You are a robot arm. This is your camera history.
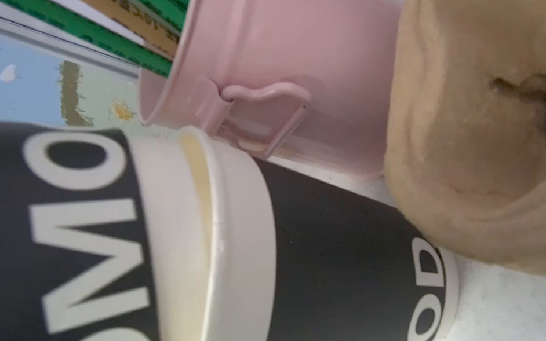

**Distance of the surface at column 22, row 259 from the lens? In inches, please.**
about 2.9 inches

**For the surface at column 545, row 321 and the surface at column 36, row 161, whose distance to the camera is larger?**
the surface at column 545, row 321

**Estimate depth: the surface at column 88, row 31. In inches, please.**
about 4.9 inches

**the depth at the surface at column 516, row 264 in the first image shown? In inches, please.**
about 2.6 inches

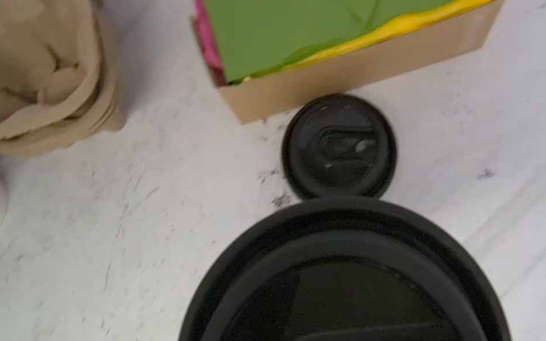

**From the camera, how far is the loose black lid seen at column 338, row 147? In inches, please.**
about 11.3 inches

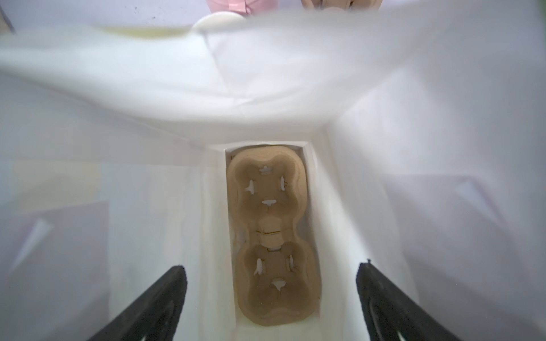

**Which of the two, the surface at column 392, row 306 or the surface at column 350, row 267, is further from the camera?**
the surface at column 350, row 267

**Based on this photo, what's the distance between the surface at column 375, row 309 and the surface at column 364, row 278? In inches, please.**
about 0.4 inches

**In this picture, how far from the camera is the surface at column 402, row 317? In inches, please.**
about 2.5 inches

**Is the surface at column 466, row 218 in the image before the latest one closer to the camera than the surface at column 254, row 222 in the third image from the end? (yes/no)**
no

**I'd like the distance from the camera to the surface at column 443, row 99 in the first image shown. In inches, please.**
about 4.0 inches

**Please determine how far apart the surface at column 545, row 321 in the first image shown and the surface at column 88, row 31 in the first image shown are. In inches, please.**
about 6.6 inches

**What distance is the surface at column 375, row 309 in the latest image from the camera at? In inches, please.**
about 3.2 inches

